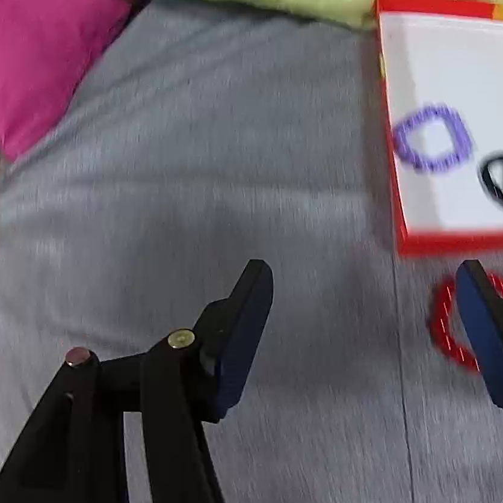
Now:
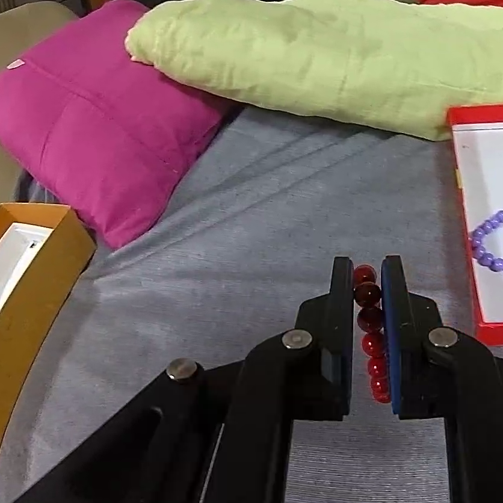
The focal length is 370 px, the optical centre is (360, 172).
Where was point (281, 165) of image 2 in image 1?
[188, 53]
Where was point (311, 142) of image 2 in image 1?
[223, 29]
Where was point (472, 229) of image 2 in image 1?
[394, 123]
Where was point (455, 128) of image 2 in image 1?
[383, 16]
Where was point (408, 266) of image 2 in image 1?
[321, 162]
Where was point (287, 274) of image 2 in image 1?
[186, 172]
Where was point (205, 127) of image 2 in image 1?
[112, 19]
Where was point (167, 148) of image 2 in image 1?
[70, 45]
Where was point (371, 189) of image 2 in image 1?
[284, 77]
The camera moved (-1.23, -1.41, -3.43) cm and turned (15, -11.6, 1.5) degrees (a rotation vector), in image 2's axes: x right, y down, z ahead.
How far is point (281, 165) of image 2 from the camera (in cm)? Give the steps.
In image 1: (188, 53)
Lens distortion: too large to triangulate
Depth ~ 39.5 cm
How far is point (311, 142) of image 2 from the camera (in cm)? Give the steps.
In image 1: (223, 29)
Lens distortion: too large to triangulate
Depth ~ 42.5 cm
